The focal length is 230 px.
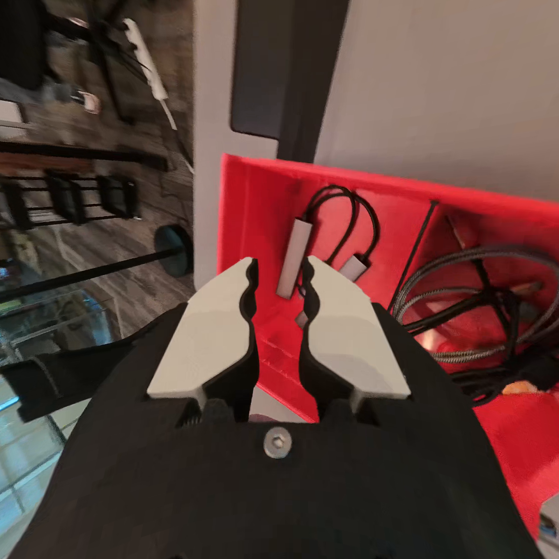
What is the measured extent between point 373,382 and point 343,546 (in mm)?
34

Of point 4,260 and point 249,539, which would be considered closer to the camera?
point 249,539

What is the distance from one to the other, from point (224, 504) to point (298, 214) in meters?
0.25

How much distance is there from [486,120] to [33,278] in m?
5.97

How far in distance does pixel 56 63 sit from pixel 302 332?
2.81 m

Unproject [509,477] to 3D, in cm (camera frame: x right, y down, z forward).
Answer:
(18.5, 16.0, 18.9)

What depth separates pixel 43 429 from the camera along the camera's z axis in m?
3.88

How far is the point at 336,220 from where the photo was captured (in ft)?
0.80

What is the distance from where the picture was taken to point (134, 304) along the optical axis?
244.0 cm

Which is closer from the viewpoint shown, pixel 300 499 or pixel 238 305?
pixel 300 499

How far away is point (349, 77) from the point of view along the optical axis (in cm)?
20.1

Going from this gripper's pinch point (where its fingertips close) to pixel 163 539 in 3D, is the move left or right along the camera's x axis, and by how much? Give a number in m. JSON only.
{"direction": "left", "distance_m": 0.019}

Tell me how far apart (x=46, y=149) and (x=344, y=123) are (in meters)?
1.63

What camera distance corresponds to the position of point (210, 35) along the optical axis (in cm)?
25.8

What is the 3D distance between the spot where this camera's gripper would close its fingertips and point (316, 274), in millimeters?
39

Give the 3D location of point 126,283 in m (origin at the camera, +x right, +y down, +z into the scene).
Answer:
(-1.550, 0.040, 2.371)

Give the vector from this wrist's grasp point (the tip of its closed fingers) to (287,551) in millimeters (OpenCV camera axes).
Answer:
(1, 53, -106)

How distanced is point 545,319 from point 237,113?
1.121 feet

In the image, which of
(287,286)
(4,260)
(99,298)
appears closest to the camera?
(287,286)

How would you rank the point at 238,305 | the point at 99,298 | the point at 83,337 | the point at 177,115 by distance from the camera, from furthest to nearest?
1. the point at 83,337
2. the point at 99,298
3. the point at 177,115
4. the point at 238,305

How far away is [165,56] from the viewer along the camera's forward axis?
1.21 metres

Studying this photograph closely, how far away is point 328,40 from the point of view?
20.1 cm

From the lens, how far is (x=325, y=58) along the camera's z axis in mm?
207

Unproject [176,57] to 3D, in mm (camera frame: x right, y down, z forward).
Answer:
(-515, -1109, 1173)

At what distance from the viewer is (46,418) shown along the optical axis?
3896mm

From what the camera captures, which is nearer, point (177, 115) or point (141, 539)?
point (141, 539)

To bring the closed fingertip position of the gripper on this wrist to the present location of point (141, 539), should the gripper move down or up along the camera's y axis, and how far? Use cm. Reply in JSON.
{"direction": "down", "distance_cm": 5.3}
